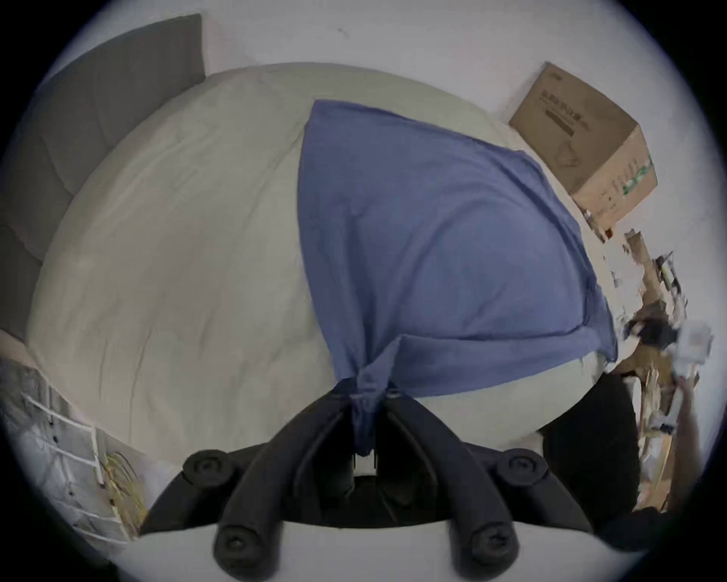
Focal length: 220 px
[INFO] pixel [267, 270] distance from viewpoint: 17.0 centimetres
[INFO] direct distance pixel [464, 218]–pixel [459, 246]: 4.8 centimetres
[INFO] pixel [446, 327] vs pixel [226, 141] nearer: pixel [446, 327]
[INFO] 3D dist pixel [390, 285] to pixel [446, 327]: 6.9 centimetres
